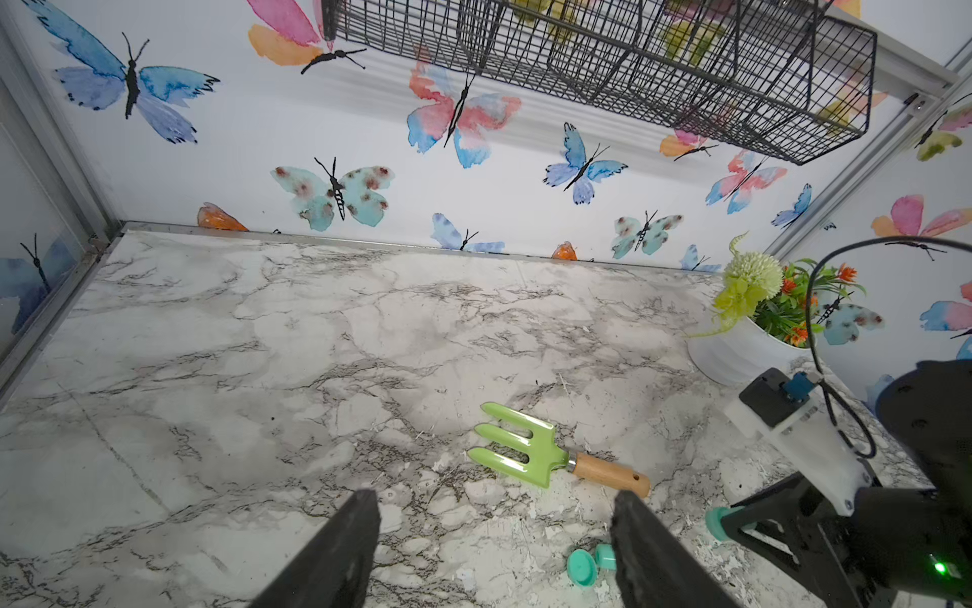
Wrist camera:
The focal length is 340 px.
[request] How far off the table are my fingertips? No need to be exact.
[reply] 245mm
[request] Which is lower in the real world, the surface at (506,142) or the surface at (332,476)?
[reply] the surface at (332,476)
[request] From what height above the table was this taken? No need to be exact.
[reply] 345mm
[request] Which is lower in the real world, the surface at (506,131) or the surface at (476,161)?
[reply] the surface at (476,161)
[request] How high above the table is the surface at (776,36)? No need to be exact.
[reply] 357mm
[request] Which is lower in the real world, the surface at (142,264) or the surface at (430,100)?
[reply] the surface at (142,264)
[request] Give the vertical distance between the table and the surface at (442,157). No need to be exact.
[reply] 128mm
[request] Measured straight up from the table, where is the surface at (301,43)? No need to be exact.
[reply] 215mm
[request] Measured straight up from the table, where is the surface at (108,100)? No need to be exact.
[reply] 126mm
